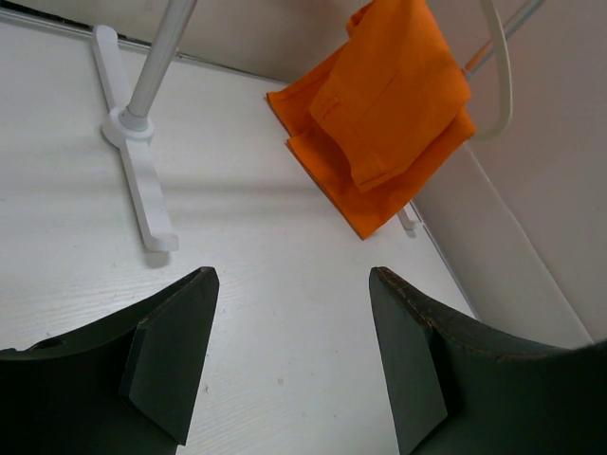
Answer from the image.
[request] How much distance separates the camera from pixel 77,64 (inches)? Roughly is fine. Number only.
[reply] 20
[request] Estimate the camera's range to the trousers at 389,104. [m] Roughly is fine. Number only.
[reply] 0.58
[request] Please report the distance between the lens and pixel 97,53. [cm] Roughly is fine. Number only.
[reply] 52
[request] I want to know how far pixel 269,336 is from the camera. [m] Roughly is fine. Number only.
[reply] 0.46
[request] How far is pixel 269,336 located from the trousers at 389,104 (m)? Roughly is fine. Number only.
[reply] 0.39
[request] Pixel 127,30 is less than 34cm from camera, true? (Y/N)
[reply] N
